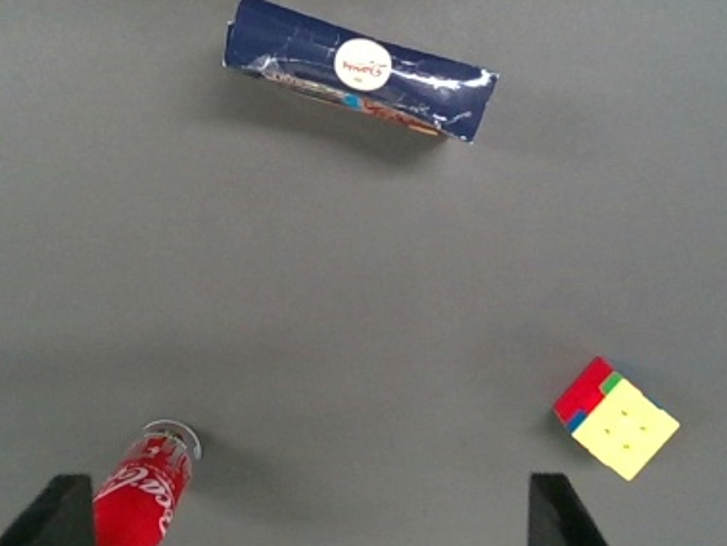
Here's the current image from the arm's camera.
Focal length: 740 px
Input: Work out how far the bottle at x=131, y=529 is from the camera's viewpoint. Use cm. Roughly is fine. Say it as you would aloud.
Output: forty-six centimetres
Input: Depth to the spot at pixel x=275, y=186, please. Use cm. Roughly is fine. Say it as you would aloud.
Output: fifty-five centimetres
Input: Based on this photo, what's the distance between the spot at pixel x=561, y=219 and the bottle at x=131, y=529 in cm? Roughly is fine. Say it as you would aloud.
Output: thirty-seven centimetres
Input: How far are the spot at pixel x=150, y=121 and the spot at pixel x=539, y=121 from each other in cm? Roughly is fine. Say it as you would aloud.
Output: twenty-nine centimetres
